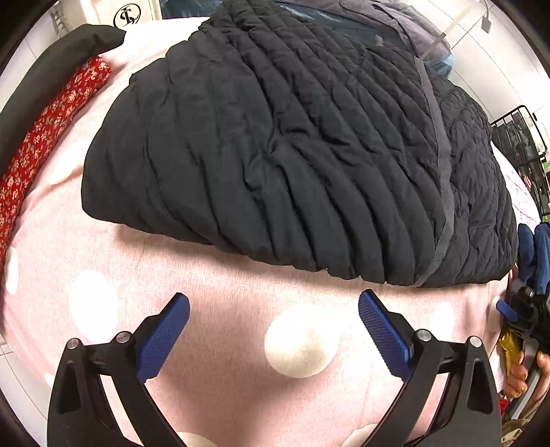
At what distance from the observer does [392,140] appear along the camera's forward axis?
0.531ft

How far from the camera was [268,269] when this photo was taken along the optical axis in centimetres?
25.4

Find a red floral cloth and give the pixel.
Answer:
(45, 137)

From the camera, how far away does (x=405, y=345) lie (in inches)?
2.31

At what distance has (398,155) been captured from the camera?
16.0cm

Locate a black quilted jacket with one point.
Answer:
[292, 154]

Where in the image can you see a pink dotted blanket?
[223, 309]

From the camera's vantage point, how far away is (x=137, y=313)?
21.6cm

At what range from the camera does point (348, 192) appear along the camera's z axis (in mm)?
154

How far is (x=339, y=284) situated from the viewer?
265 millimetres

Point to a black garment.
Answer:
(51, 69)

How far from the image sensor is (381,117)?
0.162m
